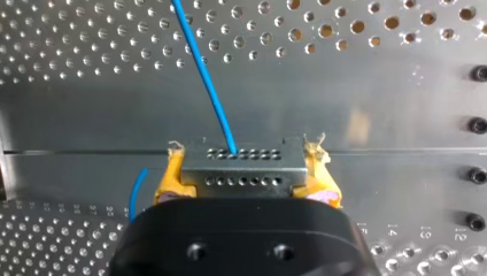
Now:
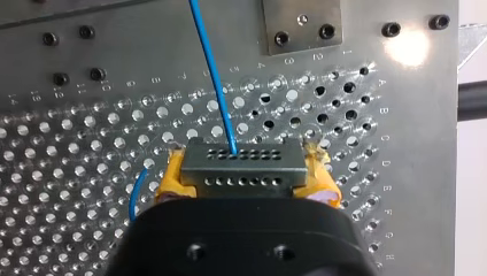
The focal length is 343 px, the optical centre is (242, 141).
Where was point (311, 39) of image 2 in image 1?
out of view
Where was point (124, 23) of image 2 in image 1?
out of view
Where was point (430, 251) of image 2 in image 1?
out of view
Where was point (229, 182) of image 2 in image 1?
moved
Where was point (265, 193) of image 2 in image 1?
moved
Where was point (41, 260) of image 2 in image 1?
out of view
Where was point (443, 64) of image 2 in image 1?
out of view
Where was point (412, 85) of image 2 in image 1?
out of view
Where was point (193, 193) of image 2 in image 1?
moved
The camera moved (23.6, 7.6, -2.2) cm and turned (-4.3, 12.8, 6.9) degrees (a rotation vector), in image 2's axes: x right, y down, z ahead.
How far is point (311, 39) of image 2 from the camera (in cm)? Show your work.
Match in image 1: out of view, so can't triangulate
Depth by eye ≈ 23.9 cm
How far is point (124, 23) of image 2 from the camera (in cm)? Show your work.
Match in image 1: out of view, so can't triangulate
Depth by eye ≈ 25.4 cm
